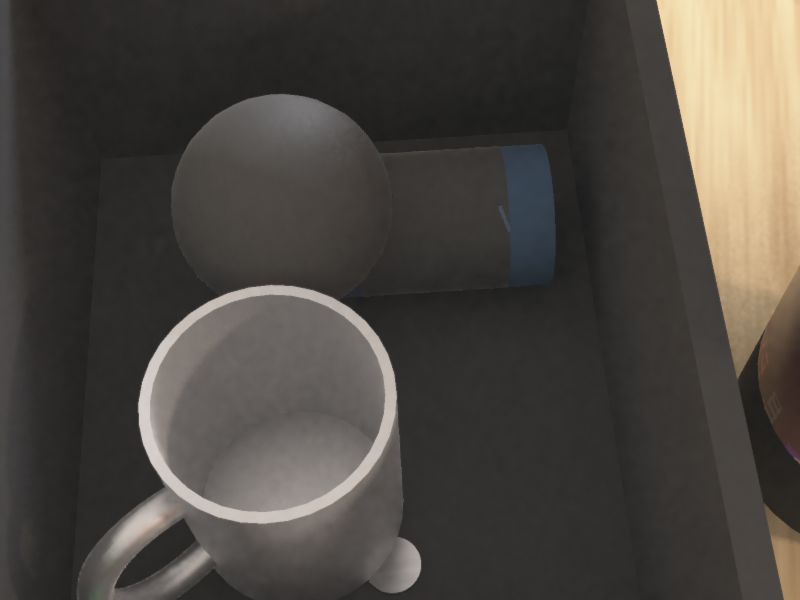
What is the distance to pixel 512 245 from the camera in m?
0.397

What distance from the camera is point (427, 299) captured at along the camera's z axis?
43.2 centimetres

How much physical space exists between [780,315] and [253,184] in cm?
16.0

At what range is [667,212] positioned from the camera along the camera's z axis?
310 mm

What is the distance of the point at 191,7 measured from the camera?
15.48 inches

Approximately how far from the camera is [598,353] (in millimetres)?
420

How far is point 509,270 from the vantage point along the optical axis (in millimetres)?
403

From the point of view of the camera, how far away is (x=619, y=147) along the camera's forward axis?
36.6 cm

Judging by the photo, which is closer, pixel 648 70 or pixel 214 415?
pixel 648 70

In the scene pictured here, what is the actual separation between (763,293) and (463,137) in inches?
5.03

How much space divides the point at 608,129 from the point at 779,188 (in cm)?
10.8

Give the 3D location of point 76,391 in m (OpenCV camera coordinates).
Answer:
(-0.110, 0.031, 0.406)

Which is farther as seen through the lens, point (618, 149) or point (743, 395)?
point (743, 395)

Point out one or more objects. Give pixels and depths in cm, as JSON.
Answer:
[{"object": "mug", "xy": [264, 443], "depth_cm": 40.1}]

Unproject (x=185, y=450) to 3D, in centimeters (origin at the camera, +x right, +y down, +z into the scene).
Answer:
(-6.5, 4.6, 36.2)

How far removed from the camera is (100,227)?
1.475ft

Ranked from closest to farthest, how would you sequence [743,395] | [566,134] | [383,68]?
1. [743,395]
2. [383,68]
3. [566,134]

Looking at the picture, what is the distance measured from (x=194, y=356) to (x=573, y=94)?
0.186 meters
